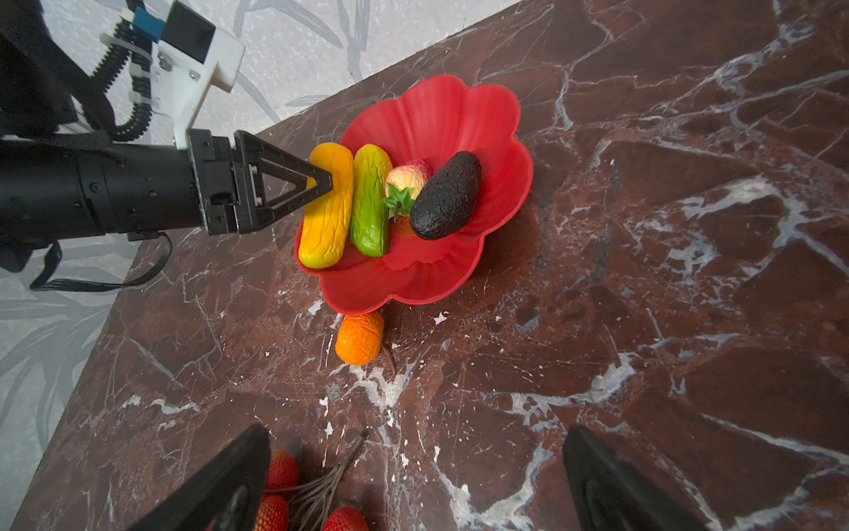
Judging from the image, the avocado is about eighty-five millimetres long.
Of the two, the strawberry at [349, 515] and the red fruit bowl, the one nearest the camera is the strawberry.
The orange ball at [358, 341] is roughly thirty-seven millimetres across.
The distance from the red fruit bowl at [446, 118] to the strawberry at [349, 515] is three hundred fifty-five millimetres.
